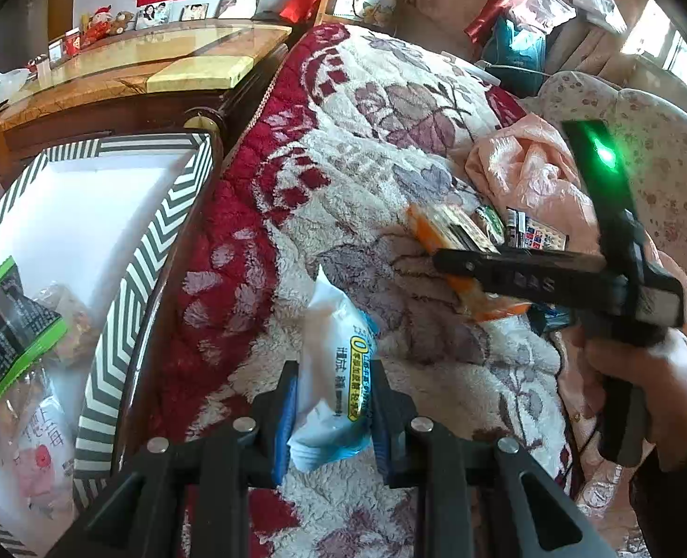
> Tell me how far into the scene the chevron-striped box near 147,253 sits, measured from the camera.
Along the camera's viewing axis, the chevron-striped box near 147,253 is 13.4 centimetres out.
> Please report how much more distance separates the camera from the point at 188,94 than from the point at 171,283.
The difference in camera distance, the point at 188,94 minus the point at 171,283, is 20.3 centimetres.
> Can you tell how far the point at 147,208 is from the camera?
From the viewpoint of this photo, the point at 147,208 is 18.4 centimetres away.
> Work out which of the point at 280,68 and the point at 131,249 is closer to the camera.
Measured from the camera, the closer of the point at 280,68 and the point at 131,249 is the point at 131,249.
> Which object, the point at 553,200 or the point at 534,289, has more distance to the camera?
Looking at the point at 553,200 and the point at 534,289, the one further back is the point at 553,200.
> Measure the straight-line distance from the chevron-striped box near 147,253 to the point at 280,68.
The chevron-striped box near 147,253 and the point at 280,68 sit about 39.3 centimetres from each other.
